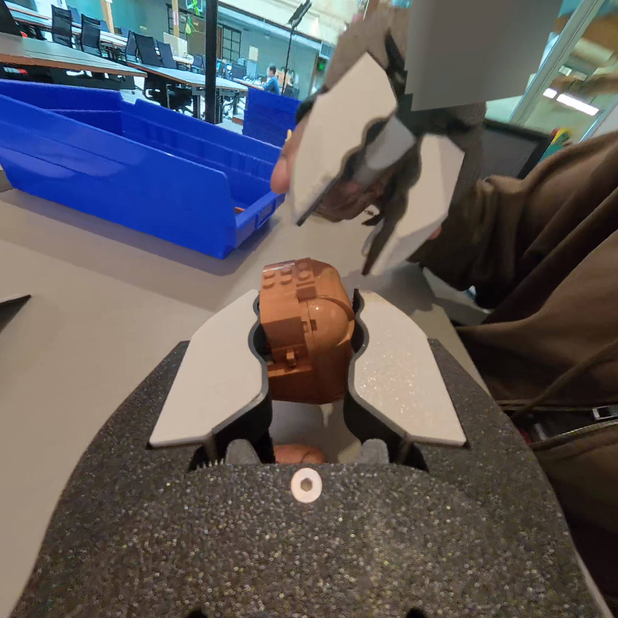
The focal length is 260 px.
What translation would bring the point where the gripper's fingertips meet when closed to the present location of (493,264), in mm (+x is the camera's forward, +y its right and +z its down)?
(164, 221, -44)

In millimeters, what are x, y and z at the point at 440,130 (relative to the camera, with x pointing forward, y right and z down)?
(141, 72, -97)

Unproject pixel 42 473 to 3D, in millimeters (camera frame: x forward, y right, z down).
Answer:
(130, -134, 83)

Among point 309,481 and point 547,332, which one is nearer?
point 309,481

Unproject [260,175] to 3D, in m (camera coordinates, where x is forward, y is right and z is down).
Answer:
(0.429, -0.081, -0.221)

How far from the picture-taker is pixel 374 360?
0.272 feet

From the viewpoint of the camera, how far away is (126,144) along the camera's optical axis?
9.56 inches

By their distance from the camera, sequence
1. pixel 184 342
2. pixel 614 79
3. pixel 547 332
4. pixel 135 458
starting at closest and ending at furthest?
pixel 135 458 < pixel 184 342 < pixel 547 332 < pixel 614 79

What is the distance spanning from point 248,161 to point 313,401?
1.382 feet

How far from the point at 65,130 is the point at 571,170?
1.656ft

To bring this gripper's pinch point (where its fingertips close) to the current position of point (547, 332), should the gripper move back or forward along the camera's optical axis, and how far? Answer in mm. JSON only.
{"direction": "forward", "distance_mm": 87}

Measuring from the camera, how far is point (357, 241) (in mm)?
475

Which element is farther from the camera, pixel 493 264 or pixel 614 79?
pixel 614 79

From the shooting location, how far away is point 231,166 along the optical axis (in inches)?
16.82

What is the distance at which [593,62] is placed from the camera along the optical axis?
3.22 metres

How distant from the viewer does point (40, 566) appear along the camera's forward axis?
0.04 m

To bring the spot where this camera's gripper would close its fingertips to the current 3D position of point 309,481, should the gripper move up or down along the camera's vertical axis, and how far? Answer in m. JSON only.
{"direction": "down", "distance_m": 0.044}

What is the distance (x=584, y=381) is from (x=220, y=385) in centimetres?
27.0

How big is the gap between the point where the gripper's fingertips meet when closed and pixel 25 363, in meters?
0.19

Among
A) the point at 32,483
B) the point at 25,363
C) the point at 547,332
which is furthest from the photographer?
the point at 547,332

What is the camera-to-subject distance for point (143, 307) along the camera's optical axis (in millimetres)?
228

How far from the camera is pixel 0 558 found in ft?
0.35

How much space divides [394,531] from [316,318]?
6.8 cm

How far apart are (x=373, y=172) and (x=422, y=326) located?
0.21 meters

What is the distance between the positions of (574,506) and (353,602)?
0.823 ft

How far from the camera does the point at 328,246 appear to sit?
428mm
